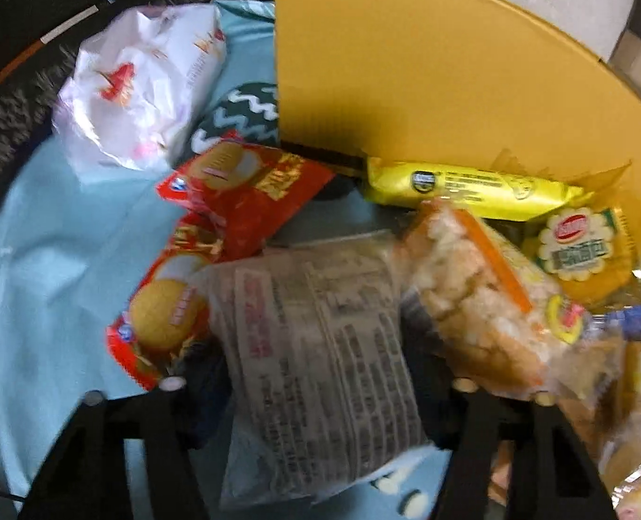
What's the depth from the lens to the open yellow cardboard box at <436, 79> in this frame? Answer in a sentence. The scene depth at the open yellow cardboard box at <436, 79> is 0.096 m.
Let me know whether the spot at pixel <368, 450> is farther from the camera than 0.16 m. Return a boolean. False
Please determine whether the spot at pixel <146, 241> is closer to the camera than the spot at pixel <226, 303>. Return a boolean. False
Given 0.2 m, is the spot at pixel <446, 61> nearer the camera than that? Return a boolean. True
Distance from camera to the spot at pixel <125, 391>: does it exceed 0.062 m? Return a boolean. True
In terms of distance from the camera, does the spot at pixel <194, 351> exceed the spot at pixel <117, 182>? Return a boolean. False
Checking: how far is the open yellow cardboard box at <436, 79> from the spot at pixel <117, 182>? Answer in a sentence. The straight-line distance between the open yellow cardboard box at <436, 79> and the spot at pixel <117, 182> is 0.193 m.
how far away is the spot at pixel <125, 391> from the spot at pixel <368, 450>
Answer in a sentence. From the spot at pixel <368, 450> to the spot at pixel <125, 391> it is 0.108 m.
